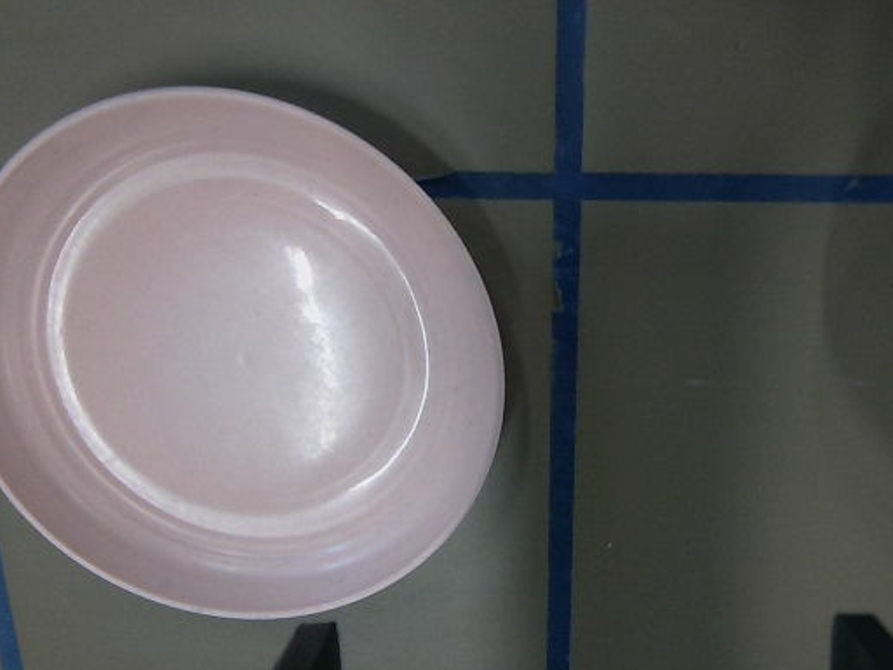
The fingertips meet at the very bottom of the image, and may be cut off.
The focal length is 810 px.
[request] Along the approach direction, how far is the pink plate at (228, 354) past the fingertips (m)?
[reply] 0.124m
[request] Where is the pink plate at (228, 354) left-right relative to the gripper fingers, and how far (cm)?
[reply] 11.4cm to the left
